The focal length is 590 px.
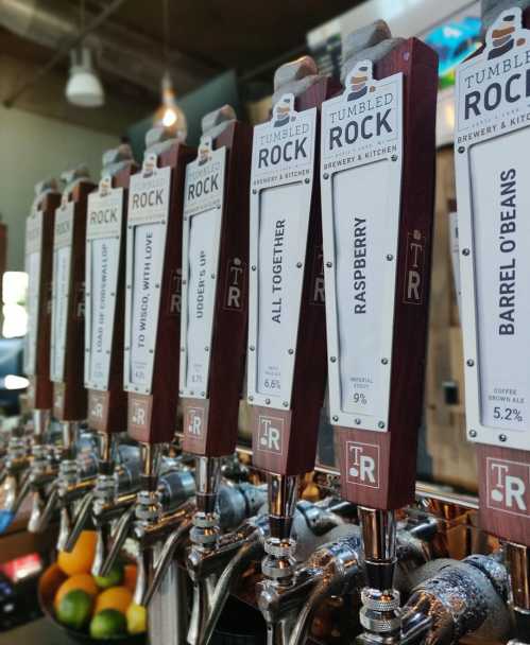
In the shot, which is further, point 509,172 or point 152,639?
point 152,639

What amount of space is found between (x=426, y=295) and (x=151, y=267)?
1.26 feet

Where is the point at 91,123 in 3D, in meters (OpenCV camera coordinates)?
(-1.35, -1.55, 4.62)

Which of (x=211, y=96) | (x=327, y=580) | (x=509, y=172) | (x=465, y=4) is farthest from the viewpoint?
(x=211, y=96)

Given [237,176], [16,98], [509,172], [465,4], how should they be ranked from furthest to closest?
[16,98] > [465,4] > [237,176] > [509,172]

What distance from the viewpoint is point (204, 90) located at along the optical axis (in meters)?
2.93

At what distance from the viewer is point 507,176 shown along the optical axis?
1.51 feet

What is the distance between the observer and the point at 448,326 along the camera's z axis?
2.17 meters

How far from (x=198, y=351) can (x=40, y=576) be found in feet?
2.56

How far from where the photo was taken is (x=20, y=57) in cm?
417

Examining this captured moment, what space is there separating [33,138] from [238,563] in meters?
4.19

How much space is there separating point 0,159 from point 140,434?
12.4 feet

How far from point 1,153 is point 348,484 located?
163 inches

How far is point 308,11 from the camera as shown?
379cm

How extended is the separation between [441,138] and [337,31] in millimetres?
536

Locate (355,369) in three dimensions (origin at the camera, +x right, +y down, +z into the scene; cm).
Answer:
(8, 4, 53)

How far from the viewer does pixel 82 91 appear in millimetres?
3156

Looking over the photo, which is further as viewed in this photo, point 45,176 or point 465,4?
point 45,176

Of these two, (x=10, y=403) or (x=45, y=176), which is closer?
(x=10, y=403)

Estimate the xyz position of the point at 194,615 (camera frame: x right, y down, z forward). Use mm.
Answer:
(-78, 327, 662)

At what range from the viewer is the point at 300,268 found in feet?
1.93

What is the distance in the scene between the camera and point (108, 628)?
94cm

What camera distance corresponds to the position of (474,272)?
0.48 metres
